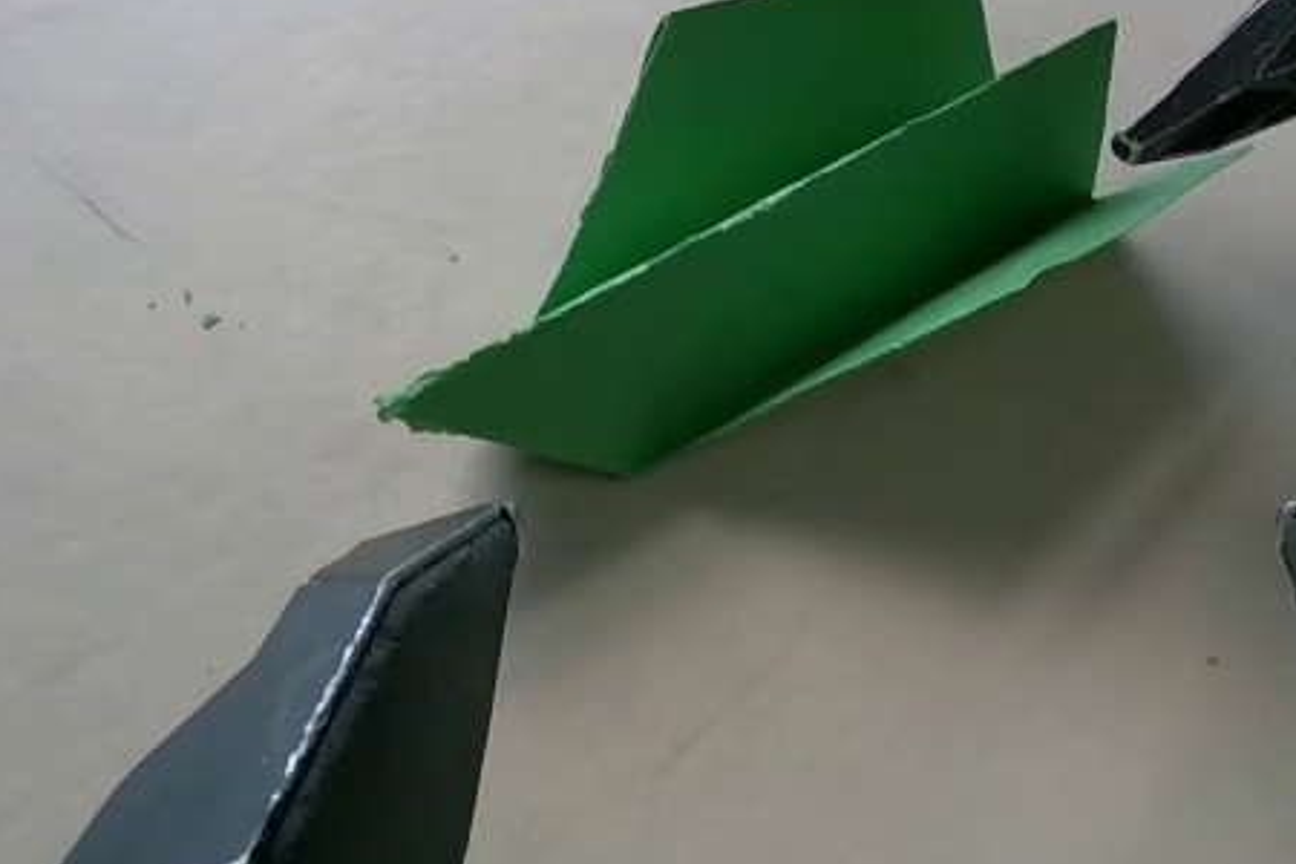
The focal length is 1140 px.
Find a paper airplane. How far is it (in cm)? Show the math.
Pixel: (816, 260)
Endpoints: (681, 8), (852, 367)
Size in pixels = sqrt((852 - 681)^2 + (367 - 8)^2) = 398 px
Real size ≈ 6.1 cm
Distance = focal length * real size / size in pixels = 1140 * 6.1 / 398 = 17.5 cm
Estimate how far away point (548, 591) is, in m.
0.15
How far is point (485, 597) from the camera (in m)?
0.09
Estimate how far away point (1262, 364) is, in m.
0.22
